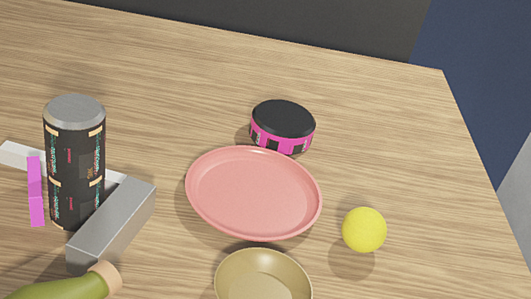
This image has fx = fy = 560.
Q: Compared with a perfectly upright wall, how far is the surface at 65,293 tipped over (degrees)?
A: 62
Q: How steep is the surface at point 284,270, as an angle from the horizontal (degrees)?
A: 45
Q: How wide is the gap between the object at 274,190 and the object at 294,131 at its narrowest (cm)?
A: 1
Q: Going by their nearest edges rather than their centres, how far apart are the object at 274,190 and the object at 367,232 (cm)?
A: 3
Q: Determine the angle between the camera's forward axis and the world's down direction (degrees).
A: 53
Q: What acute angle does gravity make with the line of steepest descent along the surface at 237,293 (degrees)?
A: 90
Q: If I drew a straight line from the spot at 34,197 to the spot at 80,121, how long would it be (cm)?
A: 10
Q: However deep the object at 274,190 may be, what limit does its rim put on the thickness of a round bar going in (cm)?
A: 15
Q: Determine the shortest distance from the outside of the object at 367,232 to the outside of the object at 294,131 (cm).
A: 13
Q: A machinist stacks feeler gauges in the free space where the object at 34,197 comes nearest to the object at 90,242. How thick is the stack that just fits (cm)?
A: 5
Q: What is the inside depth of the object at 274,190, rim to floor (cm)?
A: 1
